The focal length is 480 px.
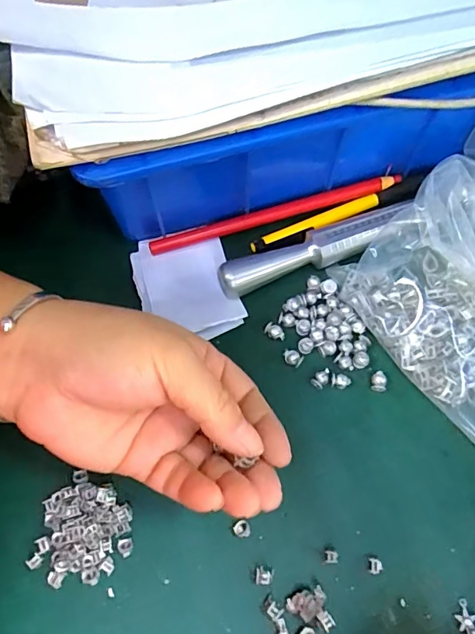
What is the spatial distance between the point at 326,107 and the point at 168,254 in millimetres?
130

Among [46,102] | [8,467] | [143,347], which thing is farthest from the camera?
[8,467]

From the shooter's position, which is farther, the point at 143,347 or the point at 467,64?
the point at 467,64

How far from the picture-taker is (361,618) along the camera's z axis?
23.5 cm

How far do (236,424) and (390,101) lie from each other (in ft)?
0.563

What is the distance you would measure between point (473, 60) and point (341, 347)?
6.22 inches

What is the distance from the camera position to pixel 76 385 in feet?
0.620

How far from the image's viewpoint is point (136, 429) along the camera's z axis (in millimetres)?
218

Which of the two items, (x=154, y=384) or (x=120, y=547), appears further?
(x=120, y=547)

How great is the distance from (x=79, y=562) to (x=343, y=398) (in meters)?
0.163

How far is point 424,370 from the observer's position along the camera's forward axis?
27.2 cm

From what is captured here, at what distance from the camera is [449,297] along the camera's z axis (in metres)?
0.283

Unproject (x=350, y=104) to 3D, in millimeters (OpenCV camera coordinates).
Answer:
(55, -103, 232)

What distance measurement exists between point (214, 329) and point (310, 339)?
0.057 m

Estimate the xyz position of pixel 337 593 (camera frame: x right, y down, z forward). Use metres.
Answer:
(0.050, 0.138, 0.239)

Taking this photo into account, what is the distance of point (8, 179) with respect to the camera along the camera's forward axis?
250 millimetres

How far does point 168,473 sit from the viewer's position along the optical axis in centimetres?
21.2

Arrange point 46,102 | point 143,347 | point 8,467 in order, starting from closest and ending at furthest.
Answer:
1. point 143,347
2. point 46,102
3. point 8,467

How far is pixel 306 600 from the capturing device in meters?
0.234

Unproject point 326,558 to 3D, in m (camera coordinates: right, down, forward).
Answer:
(0.045, 0.122, 0.242)

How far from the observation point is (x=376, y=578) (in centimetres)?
24.3

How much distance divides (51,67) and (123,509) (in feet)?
0.717
